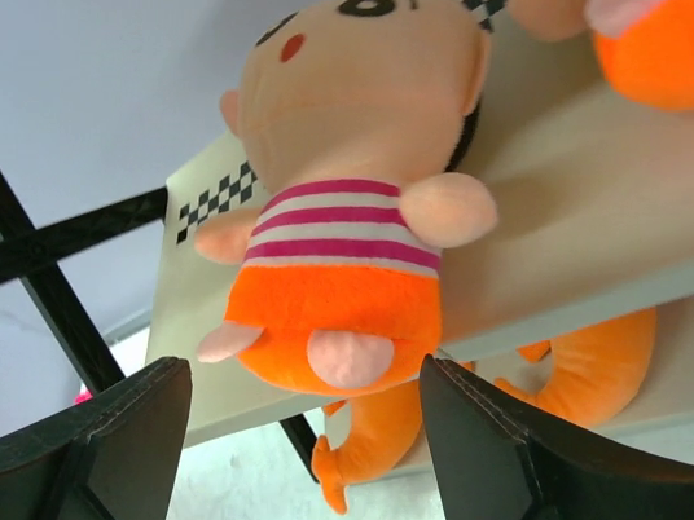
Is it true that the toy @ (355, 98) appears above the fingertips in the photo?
Yes.

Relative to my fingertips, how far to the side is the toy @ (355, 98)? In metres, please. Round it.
From here, 0.02 metres to the right.

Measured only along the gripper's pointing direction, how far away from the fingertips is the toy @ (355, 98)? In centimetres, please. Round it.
9 centimetres.

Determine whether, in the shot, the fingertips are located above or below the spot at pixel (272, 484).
In the shot, the fingertips are above the spot at pixel (272, 484).

